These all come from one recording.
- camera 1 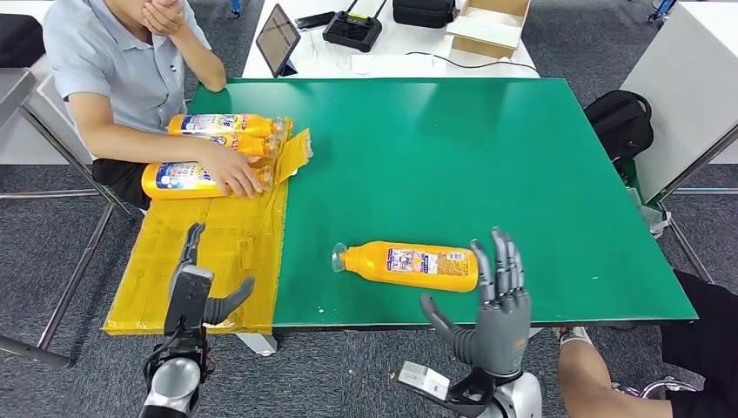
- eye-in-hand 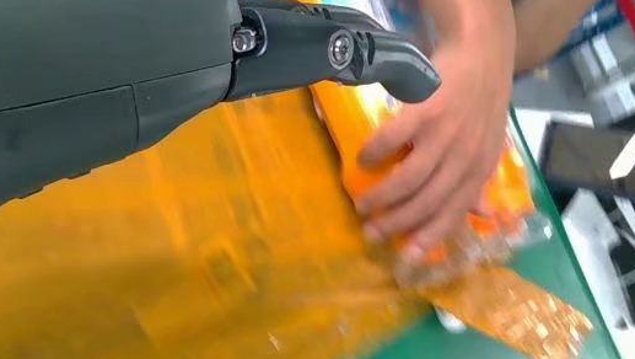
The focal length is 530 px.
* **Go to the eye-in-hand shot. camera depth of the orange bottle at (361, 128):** 14.4 in
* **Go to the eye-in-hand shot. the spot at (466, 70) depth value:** 14.5 in
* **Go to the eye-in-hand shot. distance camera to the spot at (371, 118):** 14.3 in
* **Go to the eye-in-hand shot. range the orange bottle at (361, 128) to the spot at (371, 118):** 0.4 in
